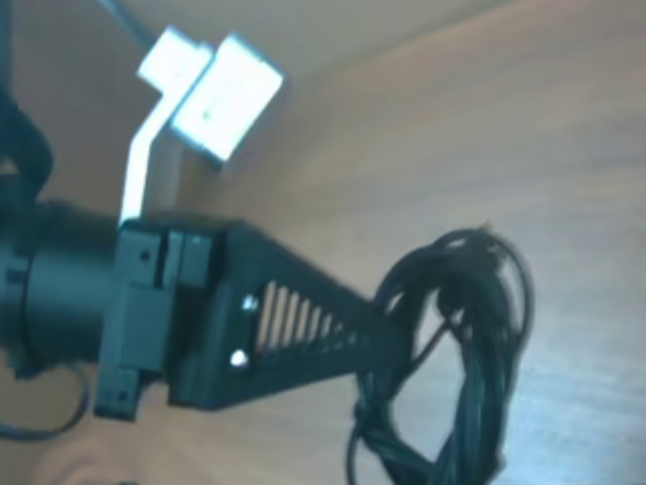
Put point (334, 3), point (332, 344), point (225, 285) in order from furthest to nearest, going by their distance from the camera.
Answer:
point (334, 3) → point (332, 344) → point (225, 285)

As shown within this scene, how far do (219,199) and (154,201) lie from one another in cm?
71.4

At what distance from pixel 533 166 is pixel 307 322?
30.4cm

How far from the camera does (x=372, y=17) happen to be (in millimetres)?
780

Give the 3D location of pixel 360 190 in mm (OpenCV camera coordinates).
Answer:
(40, -51, 663)

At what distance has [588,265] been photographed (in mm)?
398

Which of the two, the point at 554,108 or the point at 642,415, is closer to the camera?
the point at 642,415

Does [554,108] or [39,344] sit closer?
[39,344]

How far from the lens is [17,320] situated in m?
0.23

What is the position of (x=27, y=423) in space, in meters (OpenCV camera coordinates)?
(-0.388, 0.241, 0.903)

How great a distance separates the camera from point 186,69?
0.750ft

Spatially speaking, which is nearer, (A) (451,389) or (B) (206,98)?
(B) (206,98)

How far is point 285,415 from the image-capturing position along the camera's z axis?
1.816 ft

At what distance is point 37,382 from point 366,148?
552mm

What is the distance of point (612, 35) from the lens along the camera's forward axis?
502 mm

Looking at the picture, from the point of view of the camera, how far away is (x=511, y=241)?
46.3 centimetres

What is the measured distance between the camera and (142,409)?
2.502 ft

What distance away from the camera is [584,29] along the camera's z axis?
534 mm

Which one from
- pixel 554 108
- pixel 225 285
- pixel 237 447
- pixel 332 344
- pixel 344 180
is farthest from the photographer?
pixel 344 180

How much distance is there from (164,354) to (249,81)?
95 millimetres

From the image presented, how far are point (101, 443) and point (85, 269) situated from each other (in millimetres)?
639

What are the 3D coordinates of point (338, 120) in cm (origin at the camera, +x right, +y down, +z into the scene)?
(2.1, -14.5, 79.4)

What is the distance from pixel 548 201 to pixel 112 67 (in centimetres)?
74.3
